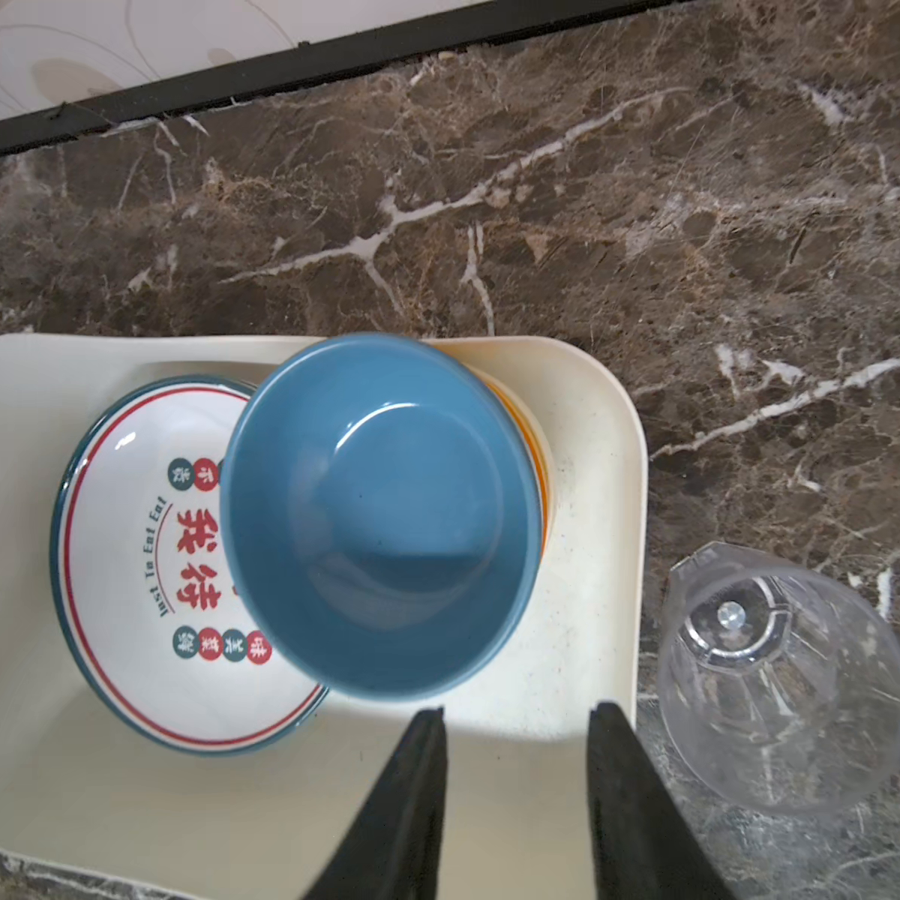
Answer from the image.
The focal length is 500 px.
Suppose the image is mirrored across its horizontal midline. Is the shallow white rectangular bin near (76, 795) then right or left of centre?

Left

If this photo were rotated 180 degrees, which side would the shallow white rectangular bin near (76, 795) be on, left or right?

Right

